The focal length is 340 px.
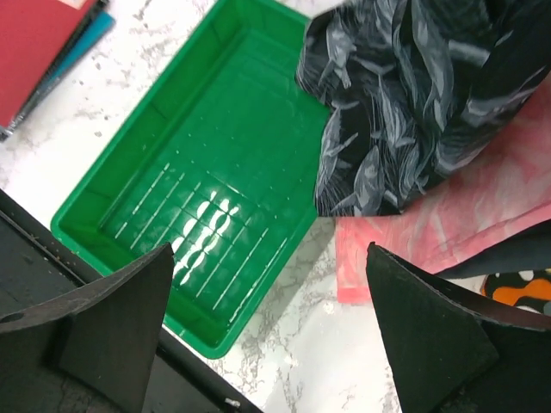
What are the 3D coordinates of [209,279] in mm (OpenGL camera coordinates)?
(-77, -86, -404)

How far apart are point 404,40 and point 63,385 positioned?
0.889ft

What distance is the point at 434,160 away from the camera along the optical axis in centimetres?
22.7

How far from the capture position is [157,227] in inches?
16.63

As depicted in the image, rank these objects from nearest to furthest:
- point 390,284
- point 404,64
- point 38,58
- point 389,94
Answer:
point 390,284 → point 404,64 → point 389,94 → point 38,58

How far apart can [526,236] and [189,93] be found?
392mm

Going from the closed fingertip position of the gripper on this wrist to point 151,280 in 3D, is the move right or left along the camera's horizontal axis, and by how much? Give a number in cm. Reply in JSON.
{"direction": "left", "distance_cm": 4.3}

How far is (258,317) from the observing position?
394 millimetres

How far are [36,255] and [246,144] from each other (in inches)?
12.24

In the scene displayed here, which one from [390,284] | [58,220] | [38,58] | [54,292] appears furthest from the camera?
[38,58]

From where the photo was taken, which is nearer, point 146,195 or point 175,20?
point 146,195

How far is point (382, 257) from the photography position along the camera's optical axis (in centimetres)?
12.9

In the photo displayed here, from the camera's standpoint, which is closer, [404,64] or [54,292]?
[404,64]

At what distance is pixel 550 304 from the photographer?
0.350 m

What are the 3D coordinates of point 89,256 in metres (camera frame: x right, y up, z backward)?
(-0.200, -0.054, -0.362)

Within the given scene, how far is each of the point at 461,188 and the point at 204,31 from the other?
33.6cm

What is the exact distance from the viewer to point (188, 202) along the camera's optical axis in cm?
42.4

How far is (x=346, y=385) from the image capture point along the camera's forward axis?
37.1cm

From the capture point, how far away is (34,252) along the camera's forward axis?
43.6cm

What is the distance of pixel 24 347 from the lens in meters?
0.060

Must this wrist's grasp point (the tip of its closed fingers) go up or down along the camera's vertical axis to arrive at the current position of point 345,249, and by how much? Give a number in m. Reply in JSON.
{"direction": "down", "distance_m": 0.028}

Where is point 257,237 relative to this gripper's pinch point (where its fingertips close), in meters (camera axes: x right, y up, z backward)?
(-0.018, -0.016, -0.258)

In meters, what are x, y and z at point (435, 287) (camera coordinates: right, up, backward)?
(0.046, -0.023, -0.094)

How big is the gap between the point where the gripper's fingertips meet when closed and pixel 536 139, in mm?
162

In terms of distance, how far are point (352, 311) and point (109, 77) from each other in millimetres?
453

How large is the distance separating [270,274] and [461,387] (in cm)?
26.9

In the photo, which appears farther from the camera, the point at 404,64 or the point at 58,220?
the point at 58,220
